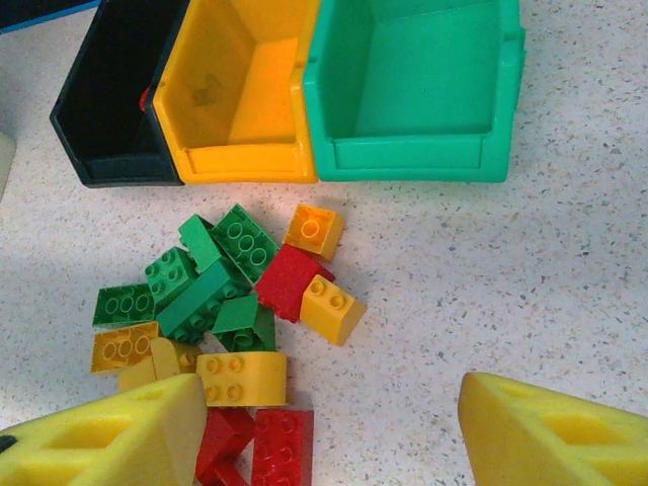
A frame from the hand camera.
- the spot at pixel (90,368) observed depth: 0.304 meters
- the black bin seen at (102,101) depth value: 0.373 meters
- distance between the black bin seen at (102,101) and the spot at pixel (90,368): 0.244 meters
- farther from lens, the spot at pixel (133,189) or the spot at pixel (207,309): the spot at pixel (133,189)
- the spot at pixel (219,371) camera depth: 0.242 meters
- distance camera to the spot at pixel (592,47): 0.268 meters
